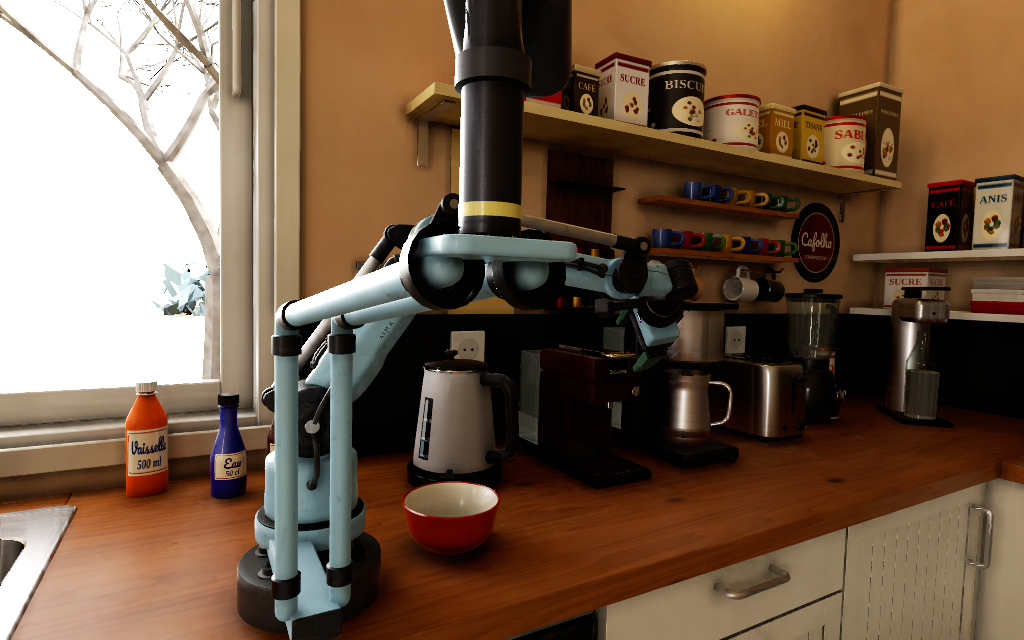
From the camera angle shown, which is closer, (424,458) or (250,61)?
(424,458)

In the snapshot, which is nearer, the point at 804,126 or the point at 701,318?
the point at 701,318

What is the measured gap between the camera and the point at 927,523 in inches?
46.46

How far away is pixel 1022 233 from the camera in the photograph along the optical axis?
1723mm

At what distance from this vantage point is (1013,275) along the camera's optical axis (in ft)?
5.718

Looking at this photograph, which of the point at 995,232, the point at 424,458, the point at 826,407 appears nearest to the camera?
the point at 424,458

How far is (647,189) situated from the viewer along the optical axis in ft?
5.002

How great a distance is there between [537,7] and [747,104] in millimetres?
1393

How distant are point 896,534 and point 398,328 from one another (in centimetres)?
109.8

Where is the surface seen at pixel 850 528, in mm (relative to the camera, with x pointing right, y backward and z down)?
(623, -1032, 384)

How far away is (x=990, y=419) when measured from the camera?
170.0 centimetres

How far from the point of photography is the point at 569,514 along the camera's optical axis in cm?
90.5

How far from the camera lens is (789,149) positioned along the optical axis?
5.215ft

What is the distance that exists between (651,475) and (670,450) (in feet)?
0.397

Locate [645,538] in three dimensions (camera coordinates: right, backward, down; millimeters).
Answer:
(197, -825, 322)

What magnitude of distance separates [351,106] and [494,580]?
3.020 feet

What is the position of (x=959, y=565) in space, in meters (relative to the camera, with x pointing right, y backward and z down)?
(1.012, -1.266, 0.555)

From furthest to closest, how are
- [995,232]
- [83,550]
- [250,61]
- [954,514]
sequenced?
[995,232] > [954,514] > [250,61] > [83,550]

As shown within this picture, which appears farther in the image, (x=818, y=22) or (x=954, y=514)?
(x=818, y=22)

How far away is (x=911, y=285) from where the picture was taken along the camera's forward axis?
72.74 inches

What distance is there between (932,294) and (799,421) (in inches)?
33.82

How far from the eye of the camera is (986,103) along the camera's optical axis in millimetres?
1799

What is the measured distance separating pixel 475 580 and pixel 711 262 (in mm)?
1261
